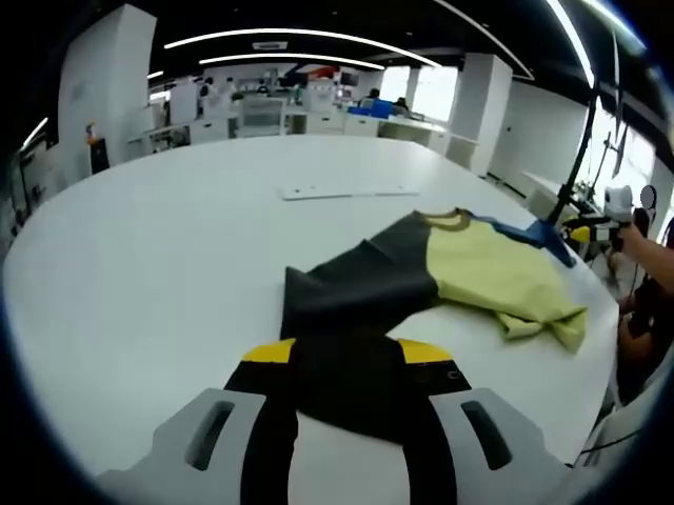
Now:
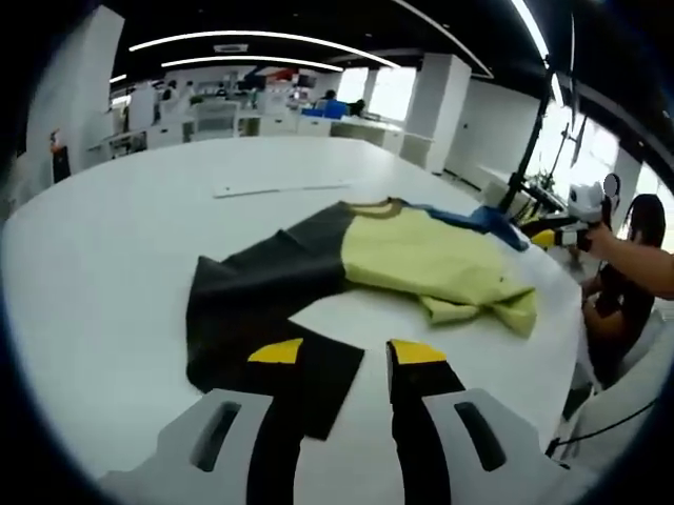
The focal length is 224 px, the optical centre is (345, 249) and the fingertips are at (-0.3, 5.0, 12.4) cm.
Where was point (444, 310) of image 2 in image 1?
[516, 327]
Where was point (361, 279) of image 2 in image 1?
[448, 295]
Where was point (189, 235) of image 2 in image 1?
[263, 240]
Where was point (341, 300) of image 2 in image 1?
[430, 315]
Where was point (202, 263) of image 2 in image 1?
[291, 275]
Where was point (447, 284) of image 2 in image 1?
[520, 302]
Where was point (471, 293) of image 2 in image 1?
[537, 310]
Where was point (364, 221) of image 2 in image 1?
[440, 233]
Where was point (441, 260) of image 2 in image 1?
[513, 277]
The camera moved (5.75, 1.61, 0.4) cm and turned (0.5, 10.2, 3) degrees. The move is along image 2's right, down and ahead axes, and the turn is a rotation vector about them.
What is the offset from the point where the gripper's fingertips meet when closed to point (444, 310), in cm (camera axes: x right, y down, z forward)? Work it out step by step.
Same point in image 1: (516, 327)
Lens distortion: too large to triangulate
Estimated depth: about 20.8 cm
Right of the camera: about 10.1 cm
Down from the camera: about 6.3 cm
Offset = (right, down, depth) - fingertips = (10.1, 6.3, 20.8) - (-0.3, 5.0, 12.4) = (10.4, 1.3, 8.4) cm
Between the fingers? no
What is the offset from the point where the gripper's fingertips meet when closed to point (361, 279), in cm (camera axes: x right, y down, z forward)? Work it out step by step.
Same point in image 1: (448, 295)
Lens distortion: too large to triangulate
Estimated depth: about 23.0 cm
Right of the camera = (x - centre x) * depth / focal length = (361 - 345) * 23.0 / 224 = 1.6 cm
Down from the camera = (y - centre y) * depth / focal length = (279 - 249) * 23.0 / 224 = 3.1 cm
Offset = (right, down, depth) - fingertips = (1.6, 3.1, 23.0) - (-0.3, 5.0, 12.4) = (1.9, -1.9, 10.6) cm
Between the fingers? no
